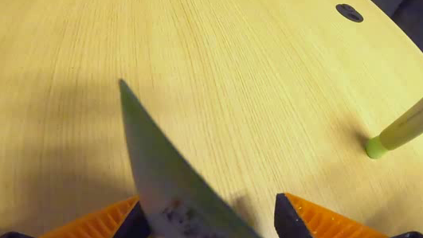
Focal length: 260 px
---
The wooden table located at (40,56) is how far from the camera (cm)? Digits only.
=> 21.3
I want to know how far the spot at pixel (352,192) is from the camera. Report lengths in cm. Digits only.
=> 20.1
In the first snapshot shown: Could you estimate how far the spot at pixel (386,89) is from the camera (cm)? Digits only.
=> 28.6
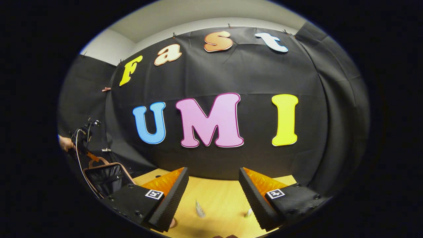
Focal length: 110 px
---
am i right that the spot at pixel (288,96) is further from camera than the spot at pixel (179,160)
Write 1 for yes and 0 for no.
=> 0
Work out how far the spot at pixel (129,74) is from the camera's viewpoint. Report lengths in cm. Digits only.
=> 69.1
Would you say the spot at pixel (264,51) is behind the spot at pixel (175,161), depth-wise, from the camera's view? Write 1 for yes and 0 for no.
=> 0
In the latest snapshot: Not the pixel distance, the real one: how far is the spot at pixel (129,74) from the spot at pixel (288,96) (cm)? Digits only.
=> 128.6
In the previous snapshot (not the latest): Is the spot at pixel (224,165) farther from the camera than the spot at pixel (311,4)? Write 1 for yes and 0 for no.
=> 0
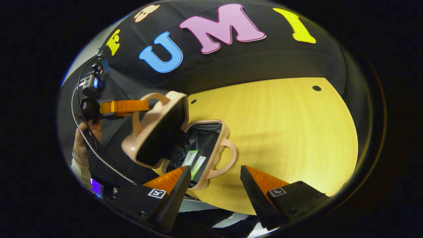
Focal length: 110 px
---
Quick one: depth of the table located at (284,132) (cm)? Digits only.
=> 32.9
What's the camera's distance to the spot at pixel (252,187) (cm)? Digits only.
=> 8.4
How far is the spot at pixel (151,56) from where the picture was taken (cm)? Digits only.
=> 51.8
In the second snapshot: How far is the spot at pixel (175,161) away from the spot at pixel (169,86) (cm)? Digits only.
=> 59.8
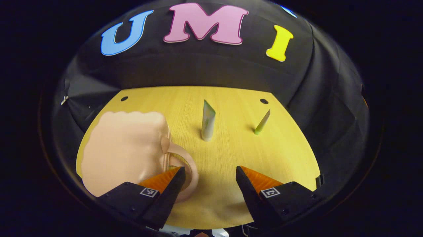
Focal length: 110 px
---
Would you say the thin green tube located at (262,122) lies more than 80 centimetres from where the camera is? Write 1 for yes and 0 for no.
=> 0
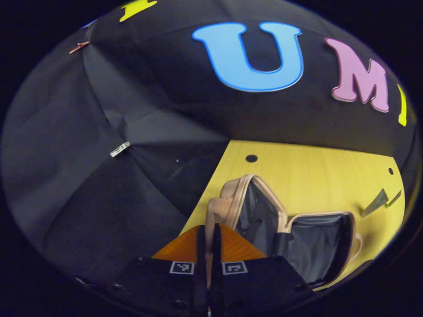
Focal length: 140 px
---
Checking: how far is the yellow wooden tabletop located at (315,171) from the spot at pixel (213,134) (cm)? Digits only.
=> 52.1
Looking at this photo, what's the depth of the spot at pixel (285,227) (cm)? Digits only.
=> 28.8
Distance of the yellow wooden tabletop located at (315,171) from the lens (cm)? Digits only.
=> 47.3
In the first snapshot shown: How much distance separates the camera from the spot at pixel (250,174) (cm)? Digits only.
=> 19.7
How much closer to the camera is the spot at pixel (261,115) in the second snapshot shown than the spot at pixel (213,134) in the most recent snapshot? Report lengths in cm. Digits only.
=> 20.7
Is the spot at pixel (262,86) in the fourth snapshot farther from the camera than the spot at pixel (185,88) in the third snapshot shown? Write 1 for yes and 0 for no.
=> 0
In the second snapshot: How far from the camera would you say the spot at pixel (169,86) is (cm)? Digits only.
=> 60.8
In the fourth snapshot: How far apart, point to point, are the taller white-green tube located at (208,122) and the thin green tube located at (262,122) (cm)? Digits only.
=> 20.2
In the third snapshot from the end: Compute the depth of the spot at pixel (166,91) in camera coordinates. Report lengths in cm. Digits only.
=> 93.7
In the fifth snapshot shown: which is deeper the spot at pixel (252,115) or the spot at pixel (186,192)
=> spot at pixel (186,192)
